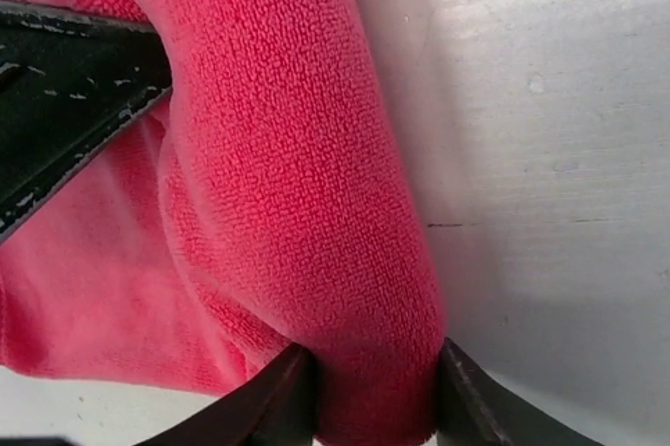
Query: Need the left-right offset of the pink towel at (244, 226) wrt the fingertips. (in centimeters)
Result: Roughly 2.9 centimeters left for the pink towel at (244, 226).
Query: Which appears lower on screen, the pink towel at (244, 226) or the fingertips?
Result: The fingertips are lower in the frame.
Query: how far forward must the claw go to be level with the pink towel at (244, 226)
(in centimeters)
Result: Roughly 0.8 centimeters.
